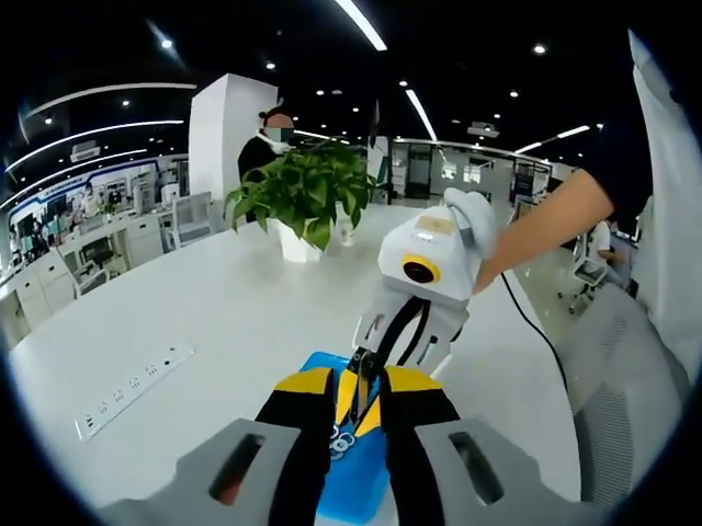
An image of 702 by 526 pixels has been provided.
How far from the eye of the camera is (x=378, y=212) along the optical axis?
1.409 metres

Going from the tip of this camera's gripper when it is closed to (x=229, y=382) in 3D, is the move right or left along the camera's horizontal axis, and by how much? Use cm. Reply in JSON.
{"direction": "left", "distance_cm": 17.1}

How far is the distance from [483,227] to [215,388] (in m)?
0.343

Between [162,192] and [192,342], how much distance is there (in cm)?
341.2

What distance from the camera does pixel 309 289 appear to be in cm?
49.7

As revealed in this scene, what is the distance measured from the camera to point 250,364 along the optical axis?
28.4 centimetres

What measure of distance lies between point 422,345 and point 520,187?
6375mm

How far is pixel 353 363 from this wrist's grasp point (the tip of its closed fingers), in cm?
6.1

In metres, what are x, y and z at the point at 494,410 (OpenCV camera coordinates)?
(0.172, 0.183, 0.208)

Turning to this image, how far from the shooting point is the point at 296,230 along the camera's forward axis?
0.518 metres

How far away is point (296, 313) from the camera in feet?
1.348

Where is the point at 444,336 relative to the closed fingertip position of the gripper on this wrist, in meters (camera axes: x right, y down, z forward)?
(0.065, -0.002, 0.049)

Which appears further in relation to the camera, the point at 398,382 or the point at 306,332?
the point at 306,332

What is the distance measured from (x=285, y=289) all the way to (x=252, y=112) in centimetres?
333.9

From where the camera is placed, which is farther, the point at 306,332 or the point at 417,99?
the point at 417,99

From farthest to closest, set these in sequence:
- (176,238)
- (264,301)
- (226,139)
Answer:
1. (226,139)
2. (176,238)
3. (264,301)

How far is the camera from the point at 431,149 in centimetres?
499.7

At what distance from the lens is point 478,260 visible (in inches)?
6.11

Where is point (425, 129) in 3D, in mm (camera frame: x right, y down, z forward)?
(1687, -3280, 4808)

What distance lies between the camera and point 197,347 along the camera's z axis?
0.968 feet

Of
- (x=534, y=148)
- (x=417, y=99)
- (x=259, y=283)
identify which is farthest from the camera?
(x=534, y=148)

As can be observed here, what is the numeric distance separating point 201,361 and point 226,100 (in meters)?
3.288

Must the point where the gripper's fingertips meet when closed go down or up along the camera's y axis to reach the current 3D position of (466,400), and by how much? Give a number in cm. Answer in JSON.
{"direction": "down", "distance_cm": 11.4}

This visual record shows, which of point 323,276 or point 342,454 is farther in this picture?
point 323,276

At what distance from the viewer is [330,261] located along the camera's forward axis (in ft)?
2.128

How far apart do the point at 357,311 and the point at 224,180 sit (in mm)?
2951

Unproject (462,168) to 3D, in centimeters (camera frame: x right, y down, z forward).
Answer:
(263.8, -238.0, 497.6)
